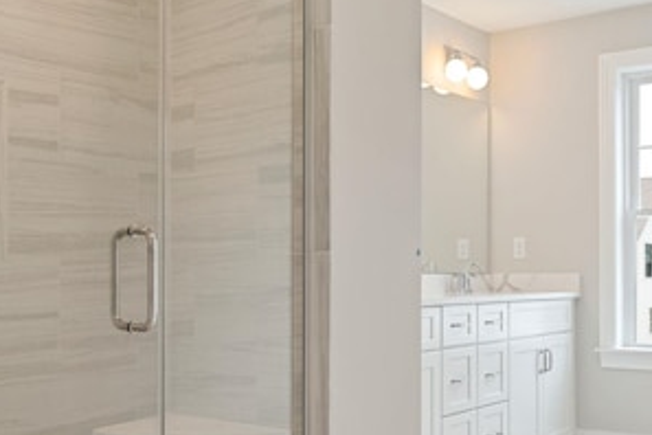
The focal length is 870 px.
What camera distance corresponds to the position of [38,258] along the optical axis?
231 cm

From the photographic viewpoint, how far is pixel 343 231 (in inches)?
92.3

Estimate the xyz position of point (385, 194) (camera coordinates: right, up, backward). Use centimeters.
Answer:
(17, 6, -250)

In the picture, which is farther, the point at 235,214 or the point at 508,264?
the point at 508,264

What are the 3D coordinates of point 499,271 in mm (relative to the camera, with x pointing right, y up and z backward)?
(1017, -314, -5024)

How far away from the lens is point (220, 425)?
7.19 feet

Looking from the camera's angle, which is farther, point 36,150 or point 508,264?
point 508,264

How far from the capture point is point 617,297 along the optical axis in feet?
15.2

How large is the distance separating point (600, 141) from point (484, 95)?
29.5 inches

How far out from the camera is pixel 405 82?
8.53 feet

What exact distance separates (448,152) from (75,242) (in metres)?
2.81

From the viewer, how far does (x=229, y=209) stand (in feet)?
7.35

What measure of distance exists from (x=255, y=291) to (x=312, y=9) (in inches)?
29.5

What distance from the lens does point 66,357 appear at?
2270 mm

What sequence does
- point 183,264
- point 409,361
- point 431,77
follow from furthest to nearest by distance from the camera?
point 431,77
point 409,361
point 183,264

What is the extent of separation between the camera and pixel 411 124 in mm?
2611

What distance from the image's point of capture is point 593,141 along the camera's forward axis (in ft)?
15.5

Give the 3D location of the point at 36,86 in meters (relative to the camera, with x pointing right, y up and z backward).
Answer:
(-0.77, 0.34, -2.47)

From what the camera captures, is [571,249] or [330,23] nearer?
[330,23]

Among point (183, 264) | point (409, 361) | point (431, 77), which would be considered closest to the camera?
point (183, 264)

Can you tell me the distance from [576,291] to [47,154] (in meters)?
3.20

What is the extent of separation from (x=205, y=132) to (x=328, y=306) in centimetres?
53

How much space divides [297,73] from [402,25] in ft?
1.37
